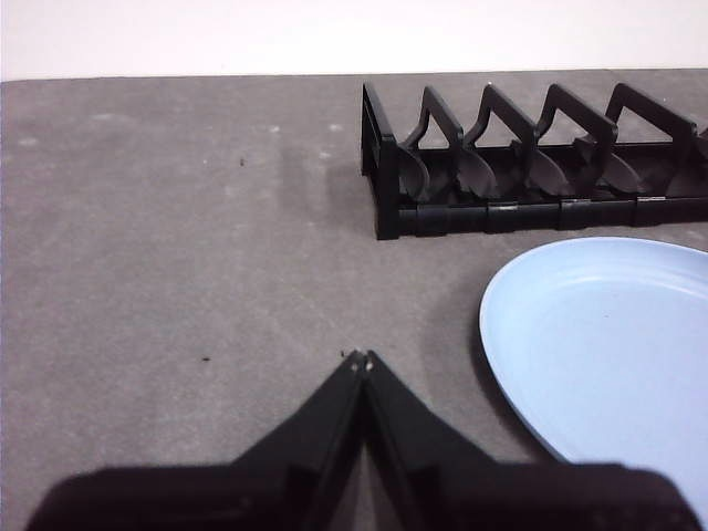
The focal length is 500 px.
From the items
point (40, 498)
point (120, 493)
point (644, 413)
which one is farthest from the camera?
point (644, 413)

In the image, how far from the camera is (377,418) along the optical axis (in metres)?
0.10

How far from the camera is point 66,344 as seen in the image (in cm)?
27.1

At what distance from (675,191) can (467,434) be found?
273 millimetres

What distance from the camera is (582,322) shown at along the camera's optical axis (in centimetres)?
29.0

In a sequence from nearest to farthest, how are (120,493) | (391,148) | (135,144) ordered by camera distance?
(120,493) < (391,148) < (135,144)

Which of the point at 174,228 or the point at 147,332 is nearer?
the point at 147,332

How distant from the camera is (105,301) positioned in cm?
30.0

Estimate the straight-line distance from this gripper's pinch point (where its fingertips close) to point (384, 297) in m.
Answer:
0.18

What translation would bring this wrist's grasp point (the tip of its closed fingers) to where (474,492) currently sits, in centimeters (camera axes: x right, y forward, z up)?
(1.2, -8.0, 0.3)

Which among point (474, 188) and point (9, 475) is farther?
point (474, 188)

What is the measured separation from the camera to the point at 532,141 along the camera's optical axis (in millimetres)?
346

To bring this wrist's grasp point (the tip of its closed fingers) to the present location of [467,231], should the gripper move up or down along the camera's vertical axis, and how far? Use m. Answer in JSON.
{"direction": "up", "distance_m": 0.053}

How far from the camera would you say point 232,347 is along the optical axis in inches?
10.70

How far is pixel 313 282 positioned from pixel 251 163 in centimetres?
18.7

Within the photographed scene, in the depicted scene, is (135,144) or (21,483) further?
(135,144)

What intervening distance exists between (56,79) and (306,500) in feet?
2.44

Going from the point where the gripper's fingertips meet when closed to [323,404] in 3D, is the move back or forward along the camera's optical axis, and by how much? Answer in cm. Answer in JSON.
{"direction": "back", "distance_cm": 3.4}

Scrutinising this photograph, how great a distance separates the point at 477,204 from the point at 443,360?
0.467 ft

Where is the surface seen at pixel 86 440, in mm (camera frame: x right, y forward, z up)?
(-123, 225, -78)

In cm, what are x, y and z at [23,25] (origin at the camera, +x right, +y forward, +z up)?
(-40.8, 60.3, 29.1)

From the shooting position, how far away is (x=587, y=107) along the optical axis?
372 millimetres

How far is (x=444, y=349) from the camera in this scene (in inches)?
10.83

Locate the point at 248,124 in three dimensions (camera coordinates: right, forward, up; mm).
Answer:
(-121, 533, 151)

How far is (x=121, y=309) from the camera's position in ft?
0.97

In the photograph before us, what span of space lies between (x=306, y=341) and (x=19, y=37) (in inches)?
23.71

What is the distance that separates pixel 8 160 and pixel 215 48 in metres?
0.30
